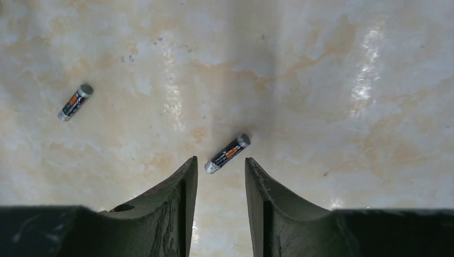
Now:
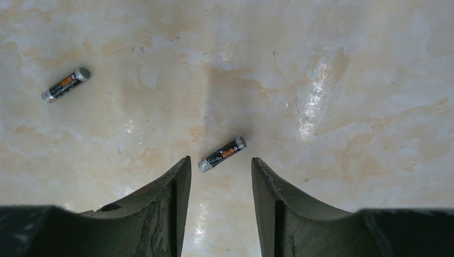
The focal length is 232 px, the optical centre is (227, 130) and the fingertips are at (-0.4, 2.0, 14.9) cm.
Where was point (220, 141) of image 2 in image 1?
[223, 139]
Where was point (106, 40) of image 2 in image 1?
[98, 54]
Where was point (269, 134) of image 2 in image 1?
[274, 128]
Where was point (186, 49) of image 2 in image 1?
[170, 50]
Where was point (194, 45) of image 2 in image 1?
[177, 44]
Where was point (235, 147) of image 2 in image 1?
[237, 146]
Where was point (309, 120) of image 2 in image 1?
[317, 107]
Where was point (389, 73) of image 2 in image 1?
[416, 34]
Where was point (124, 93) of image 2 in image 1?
[125, 103]
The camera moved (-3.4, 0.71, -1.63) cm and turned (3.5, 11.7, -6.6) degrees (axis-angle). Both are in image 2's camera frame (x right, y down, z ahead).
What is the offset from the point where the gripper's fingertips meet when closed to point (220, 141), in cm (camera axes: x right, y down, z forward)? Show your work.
Match in image 1: (223, 139)
Lens distortion: small
With the camera's turn undone = (223, 139) rotated by (-3.5, -11.7, 6.6) degrees = (173, 150)
Disparity in x = 173 - 220 = -47 px
Pixels from centre = 173 - 227 = -54 px
Depth = (focal length * move right - pixels from centre * move ahead) / disparity = (232 * (-3.4) - (-54) * (-1.63)) / (-47) = (-788.8 - 88.02) / (-47) = -876.82 / (-47) = 18.7 cm
Right of the camera = (x - centre x) * depth / focal length = (220 - 227) * 18.7 / 232 = -0.6 cm
Down from the camera = (y - centre y) * depth / focal length = (141 - 130) * 18.7 / 232 = 0.9 cm
From the fingertips = (right, down, depth) - fingertips = (-0.6, 0.9, 18.7) - (-0.4, 2.0, 14.9) = (-0.2, -1.1, 3.8) cm
Between the fingers? no
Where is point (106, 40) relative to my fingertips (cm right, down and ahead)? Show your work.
Match in image 1: (98, 54)
Lens distortion: small
With the camera's turn undone = (98, 54) rotated by (-3.5, -11.7, 6.6) degrees = (42, 41)
Disparity in x = 42 - 106 = -64 px
Pixels from centre = 42 - 227 = -185 px
Depth = (focal length * move right - pixels from centre * move ahead) / disparity = (232 * (-3.4) - (-185) * (-1.63)) / (-64) = (-788.8 - 301.55) / (-64) = -1090.35 / (-64) = 17.0 cm
Right of the camera = (x - centre x) * depth / focal length = (106 - 227) * 17.0 / 232 = -8.9 cm
Down from the camera = (y - centre y) * depth / focal length = (40 - 130) * 17.0 / 232 = -6.6 cm
From the fingertips = (right, down, depth) - fingertips = (-8.9, -6.6, 17.0) - (-0.4, 2.0, 14.9) = (-8.5, -8.6, 2.1) cm
Between the fingers? no
